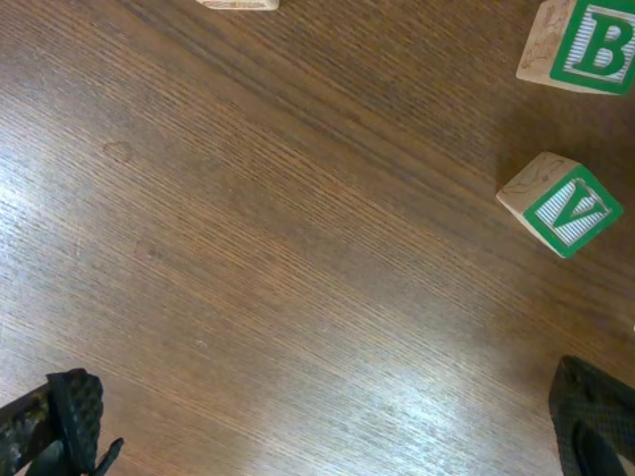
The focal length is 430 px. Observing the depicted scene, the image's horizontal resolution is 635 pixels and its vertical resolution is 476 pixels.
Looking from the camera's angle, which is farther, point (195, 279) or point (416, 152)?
point (195, 279)

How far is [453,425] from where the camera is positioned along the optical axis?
25.4 cm

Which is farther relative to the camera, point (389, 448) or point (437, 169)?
point (389, 448)

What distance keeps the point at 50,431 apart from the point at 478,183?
0.612ft

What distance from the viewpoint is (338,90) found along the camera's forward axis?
0.190m

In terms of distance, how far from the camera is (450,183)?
202 mm

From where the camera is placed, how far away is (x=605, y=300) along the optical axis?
8.68 inches

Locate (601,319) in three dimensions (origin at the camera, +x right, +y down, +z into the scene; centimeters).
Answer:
(14.9, 4.3, 22.4)

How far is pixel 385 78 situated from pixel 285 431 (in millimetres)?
207

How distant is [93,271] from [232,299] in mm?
75

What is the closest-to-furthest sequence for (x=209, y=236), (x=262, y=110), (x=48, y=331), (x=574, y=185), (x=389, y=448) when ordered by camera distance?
1. (x=574, y=185)
2. (x=262, y=110)
3. (x=209, y=236)
4. (x=48, y=331)
5. (x=389, y=448)

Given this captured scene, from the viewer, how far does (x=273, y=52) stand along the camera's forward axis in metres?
0.185

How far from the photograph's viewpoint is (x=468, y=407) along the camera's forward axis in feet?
0.814

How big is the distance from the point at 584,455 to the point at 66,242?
23.2cm

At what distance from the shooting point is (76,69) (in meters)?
0.190

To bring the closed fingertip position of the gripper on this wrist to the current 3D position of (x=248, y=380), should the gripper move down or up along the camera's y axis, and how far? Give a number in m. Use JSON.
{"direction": "down", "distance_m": 0.048}

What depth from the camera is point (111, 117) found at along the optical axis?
0.197 metres

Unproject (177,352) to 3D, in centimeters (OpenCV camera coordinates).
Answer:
(-7.9, 6.5, 24.3)

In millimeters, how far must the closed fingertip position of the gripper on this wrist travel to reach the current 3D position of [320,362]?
150

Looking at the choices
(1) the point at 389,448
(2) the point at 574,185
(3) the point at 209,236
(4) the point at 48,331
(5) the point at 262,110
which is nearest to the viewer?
(2) the point at 574,185

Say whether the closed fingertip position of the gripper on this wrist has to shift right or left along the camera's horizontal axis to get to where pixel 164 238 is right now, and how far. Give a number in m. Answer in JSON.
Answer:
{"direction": "left", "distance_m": 0.076}

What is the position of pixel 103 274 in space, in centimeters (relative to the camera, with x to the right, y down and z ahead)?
(-11.4, 1.9, 22.7)

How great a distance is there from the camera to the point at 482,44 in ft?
0.593

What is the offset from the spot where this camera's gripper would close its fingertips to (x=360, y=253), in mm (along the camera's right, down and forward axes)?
(23, -26, 122)

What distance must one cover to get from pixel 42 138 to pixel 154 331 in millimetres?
113

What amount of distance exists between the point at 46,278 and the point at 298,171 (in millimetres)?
149

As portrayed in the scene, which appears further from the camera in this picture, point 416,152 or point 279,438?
point 279,438
